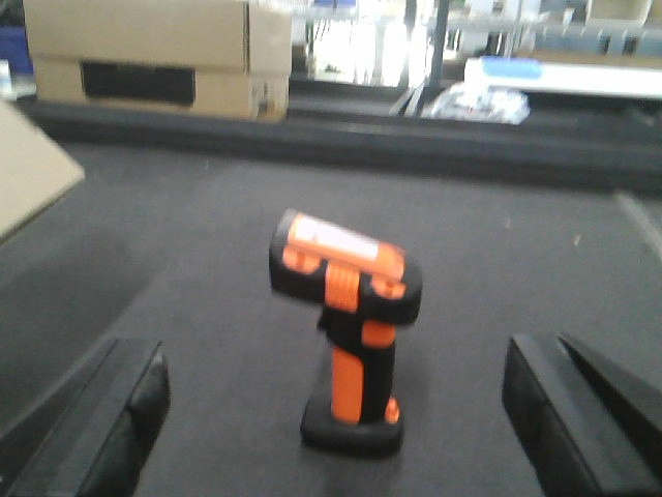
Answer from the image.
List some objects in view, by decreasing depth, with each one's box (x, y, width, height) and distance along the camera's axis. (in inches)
- brown cardboard box: [24, 0, 268, 118], 38.7 in
- brown cardboard box: [0, 100, 84, 143], 17.3 in
- orange and black drill: [269, 210, 153, 246], 12.6 in

